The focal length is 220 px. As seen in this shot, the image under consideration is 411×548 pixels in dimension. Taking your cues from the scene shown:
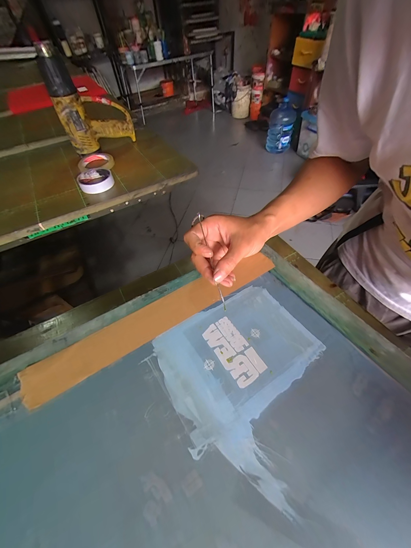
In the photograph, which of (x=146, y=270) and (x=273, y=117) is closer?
(x=146, y=270)

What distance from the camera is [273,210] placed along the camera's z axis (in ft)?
1.102

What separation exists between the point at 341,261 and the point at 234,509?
48.7cm

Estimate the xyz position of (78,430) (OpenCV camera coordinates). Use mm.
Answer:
(-119, 148, 208)

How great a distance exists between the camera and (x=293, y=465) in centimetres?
19.2

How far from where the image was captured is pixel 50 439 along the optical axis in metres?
0.204

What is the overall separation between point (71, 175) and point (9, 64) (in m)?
1.570

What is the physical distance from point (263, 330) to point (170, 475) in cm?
16.9

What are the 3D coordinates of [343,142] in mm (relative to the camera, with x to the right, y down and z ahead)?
(195, -185, 312)

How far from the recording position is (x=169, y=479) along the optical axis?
0.186 metres

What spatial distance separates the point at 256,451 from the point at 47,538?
6.76 inches

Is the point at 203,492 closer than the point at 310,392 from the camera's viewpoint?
Yes

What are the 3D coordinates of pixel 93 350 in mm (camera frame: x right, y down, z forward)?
(-128, 89, 255)

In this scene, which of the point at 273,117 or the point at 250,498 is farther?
the point at 273,117

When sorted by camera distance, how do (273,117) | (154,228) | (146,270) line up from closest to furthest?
(146,270), (154,228), (273,117)

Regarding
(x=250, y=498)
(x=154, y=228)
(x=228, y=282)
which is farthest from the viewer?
(x=154, y=228)

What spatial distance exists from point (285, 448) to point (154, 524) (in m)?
0.120

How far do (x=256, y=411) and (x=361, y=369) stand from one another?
12.9 cm

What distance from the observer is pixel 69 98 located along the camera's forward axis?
54.3 centimetres

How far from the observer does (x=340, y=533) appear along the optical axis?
167 millimetres

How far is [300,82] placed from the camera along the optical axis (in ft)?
7.062

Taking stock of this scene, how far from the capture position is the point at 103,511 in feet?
0.571

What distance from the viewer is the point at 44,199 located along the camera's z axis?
527 mm
